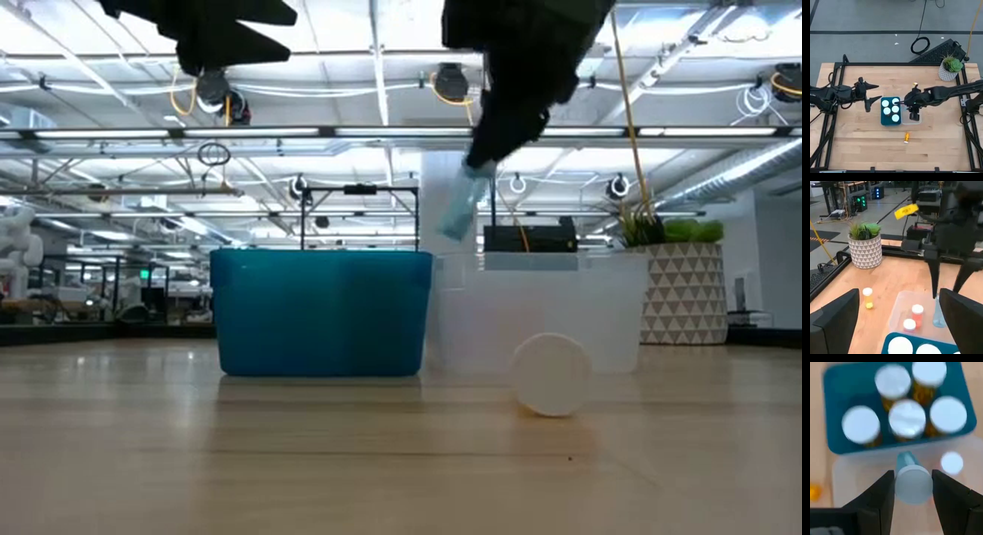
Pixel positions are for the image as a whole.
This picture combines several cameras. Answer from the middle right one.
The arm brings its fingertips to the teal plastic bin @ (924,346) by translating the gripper 59 mm to the right, 175 mm down and 121 mm forward.
